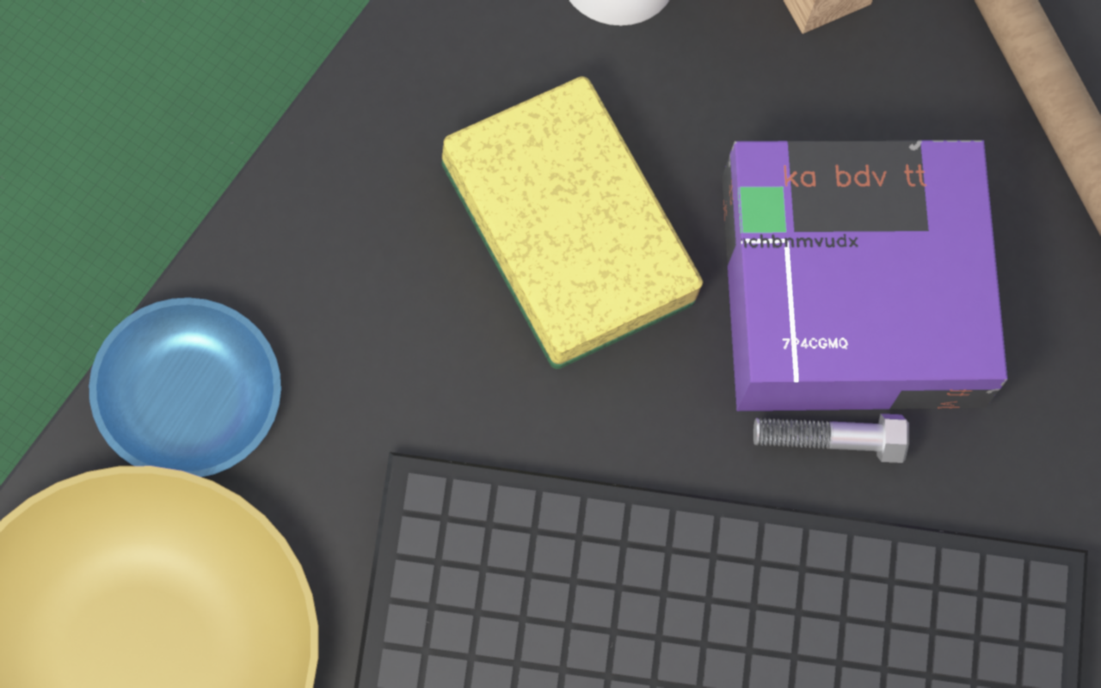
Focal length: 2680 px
The bolt near (839,435) has a depth from the camera of 1150 mm.
The real-world distance between the box near (862,275) and the bowl near (185,387) is approximately 293 mm.
The photo places the sponge near (570,222) at a depth of 1159 mm.
The estimated depth of the bowl near (185,387) from the camera is 1145 mm.
Between the point at (46,157) and the point at (267,659), the one closer to the camera is the point at (267,659).
The box near (862,275) has a depth from the camera of 1146 mm.
